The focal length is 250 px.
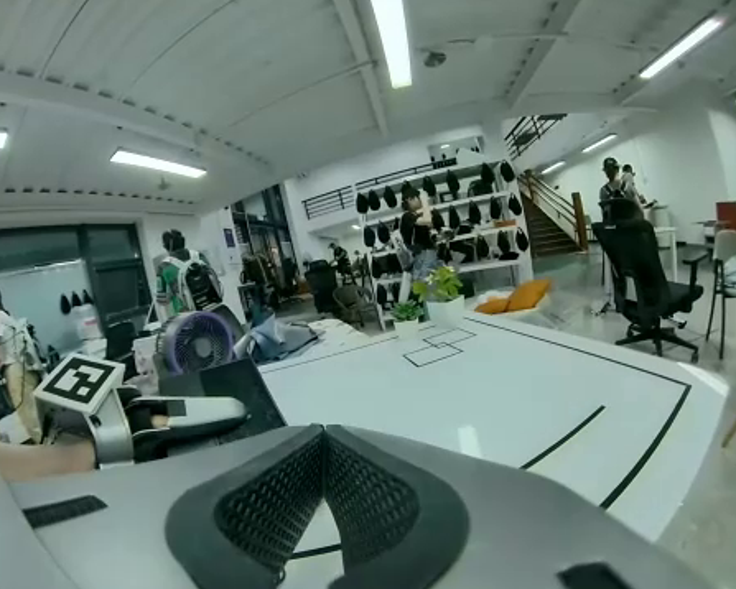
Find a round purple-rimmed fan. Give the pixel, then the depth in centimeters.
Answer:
(198,339), 44.3 centimeters

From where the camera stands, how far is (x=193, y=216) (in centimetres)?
381.3

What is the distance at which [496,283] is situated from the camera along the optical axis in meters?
3.28

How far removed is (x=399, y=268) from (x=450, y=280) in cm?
247.0

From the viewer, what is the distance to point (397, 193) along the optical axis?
9.759 ft

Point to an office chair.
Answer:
(638, 280)

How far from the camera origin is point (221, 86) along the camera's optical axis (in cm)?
163.5

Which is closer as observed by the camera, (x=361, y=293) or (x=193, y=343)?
(x=193, y=343)

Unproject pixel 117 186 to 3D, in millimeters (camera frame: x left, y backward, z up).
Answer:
(3345, -2259, 1539)

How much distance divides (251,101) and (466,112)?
111.77 inches

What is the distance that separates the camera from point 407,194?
9.352ft

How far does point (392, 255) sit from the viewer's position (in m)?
3.02

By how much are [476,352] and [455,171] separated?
117.16 inches

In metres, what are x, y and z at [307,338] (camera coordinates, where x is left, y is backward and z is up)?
(0.284, -1.137, -0.206)

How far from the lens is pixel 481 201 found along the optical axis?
2.86m

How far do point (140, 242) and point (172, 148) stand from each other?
6.078ft

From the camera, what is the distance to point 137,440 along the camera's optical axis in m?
0.13

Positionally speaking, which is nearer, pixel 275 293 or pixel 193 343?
pixel 193 343

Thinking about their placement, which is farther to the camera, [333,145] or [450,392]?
[333,145]
